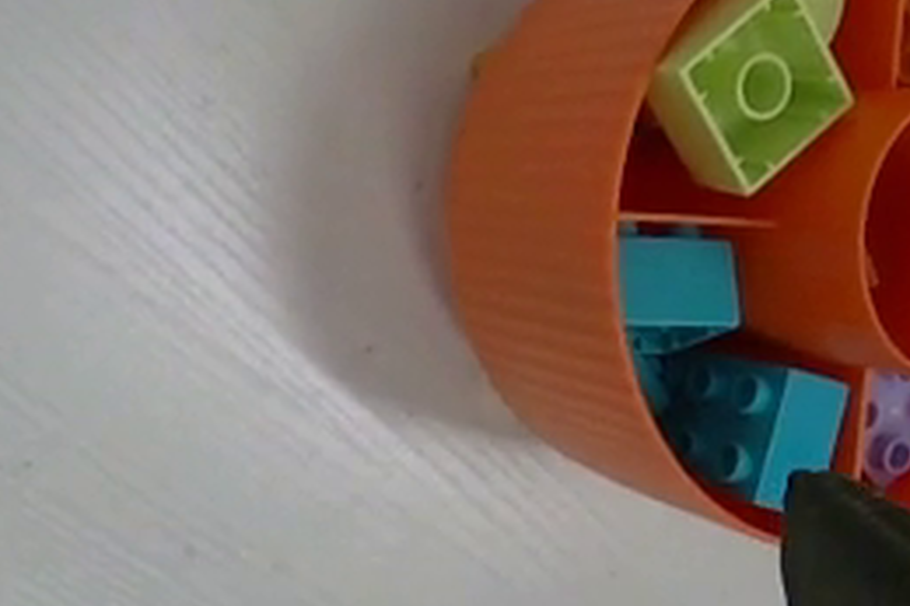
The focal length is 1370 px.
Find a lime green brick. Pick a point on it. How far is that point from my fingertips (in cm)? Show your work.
Where the fingertips would meet: at (365, 502), depth ~ 14.9 cm
Lime green brick: at (747, 85), depth ~ 28.7 cm
Ahead = object depth - fingertip depth = 28.7 - 14.9 = 13.8 cm
Right of the fingertips ~ 7.4 cm
Down from the fingertips ~ -7.2 cm
Distance = sqrt(ahead**2 + right**2 + down**2) = sqrt(13.8**2 + 7.4**2 + (-7.2)**2) = 17.2 cm
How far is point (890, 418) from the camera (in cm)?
33.8
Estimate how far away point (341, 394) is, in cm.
35.7
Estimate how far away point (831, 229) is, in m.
0.28
